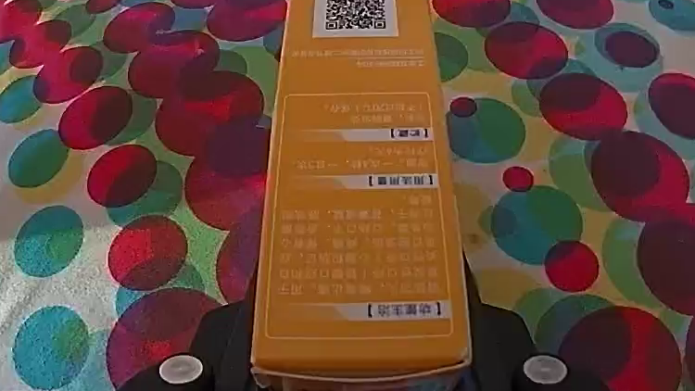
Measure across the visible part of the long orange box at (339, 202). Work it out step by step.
Actual size: about 2.9 cm
Edge pixels: (264, 202), (456, 202)
Apparent size = 456 - 264 = 192 px
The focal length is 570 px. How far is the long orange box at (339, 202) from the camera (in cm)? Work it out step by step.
Depth = focal length * actual size / apparent size = 570 * 2.9 / 192 = 8.6 cm
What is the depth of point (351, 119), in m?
0.10
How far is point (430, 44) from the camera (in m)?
0.11
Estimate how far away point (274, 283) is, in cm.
7.8
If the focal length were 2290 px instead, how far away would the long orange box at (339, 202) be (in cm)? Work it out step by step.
Depth = focal length * actual size / apparent size = 2290 * 2.9 / 192 = 34.6 cm
